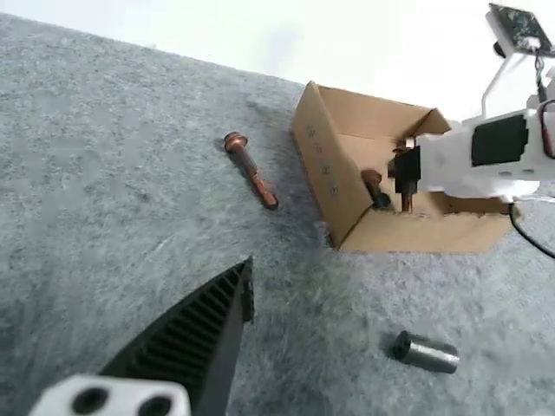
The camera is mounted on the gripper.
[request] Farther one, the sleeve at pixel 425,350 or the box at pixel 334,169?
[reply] The box
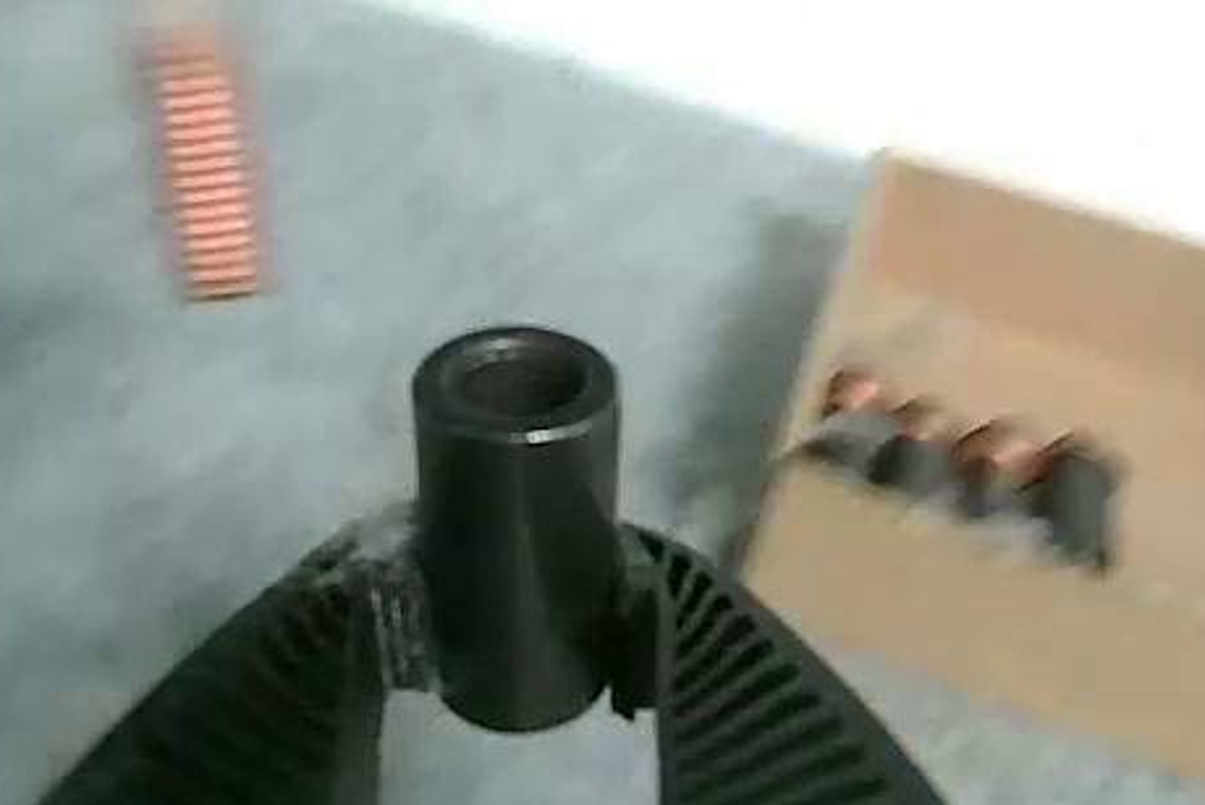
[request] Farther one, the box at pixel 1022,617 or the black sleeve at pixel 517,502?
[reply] The box
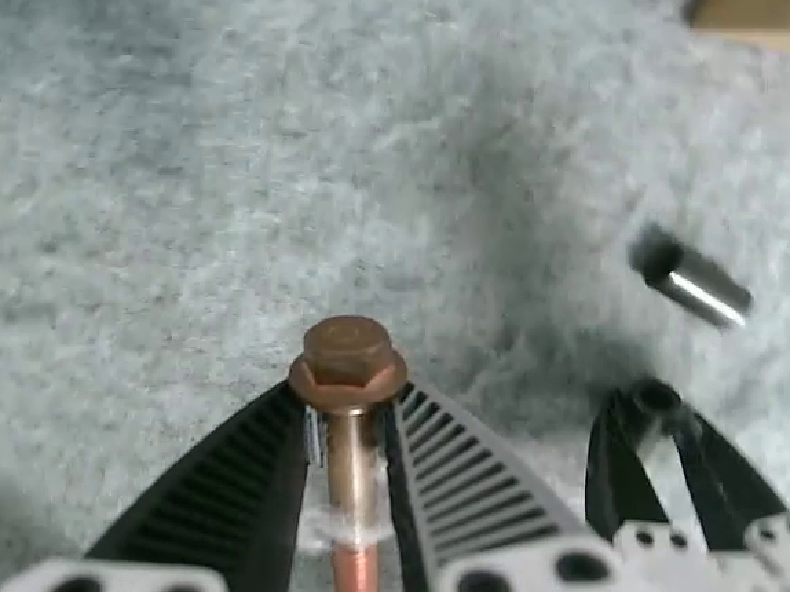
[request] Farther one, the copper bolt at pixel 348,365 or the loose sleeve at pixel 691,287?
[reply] The loose sleeve
